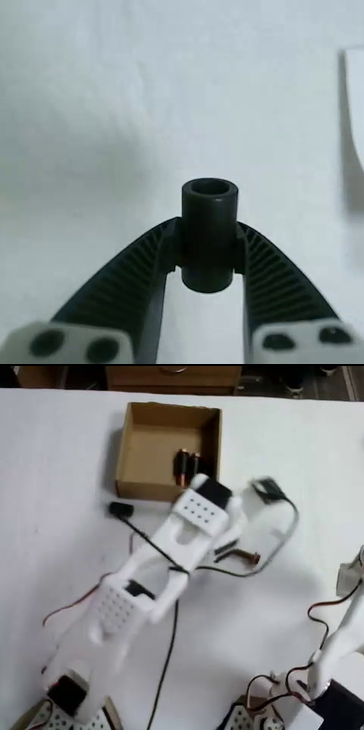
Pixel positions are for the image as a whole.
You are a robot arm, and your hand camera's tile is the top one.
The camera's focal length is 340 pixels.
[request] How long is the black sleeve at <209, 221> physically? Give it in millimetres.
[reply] 44mm
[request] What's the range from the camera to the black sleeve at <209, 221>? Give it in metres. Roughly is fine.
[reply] 0.12m
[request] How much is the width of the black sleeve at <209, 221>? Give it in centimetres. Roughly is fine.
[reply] 2cm
